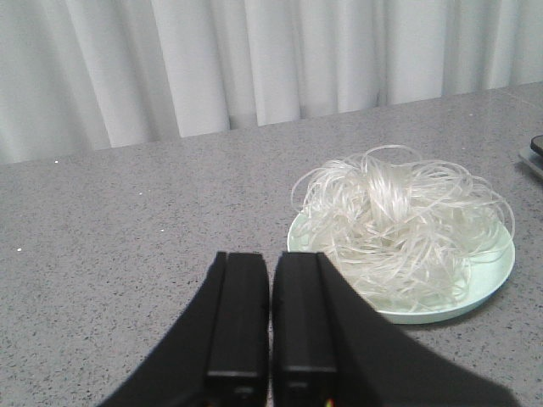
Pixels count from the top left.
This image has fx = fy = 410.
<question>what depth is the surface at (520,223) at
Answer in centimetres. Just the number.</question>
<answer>38.6</answer>
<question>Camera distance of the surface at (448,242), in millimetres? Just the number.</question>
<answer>317</answer>
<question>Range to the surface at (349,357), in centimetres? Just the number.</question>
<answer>7.0</answer>
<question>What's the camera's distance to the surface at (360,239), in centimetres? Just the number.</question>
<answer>32.7</answer>
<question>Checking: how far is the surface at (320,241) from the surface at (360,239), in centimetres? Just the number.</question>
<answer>3.3</answer>
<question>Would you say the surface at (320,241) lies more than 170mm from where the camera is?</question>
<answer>yep</answer>
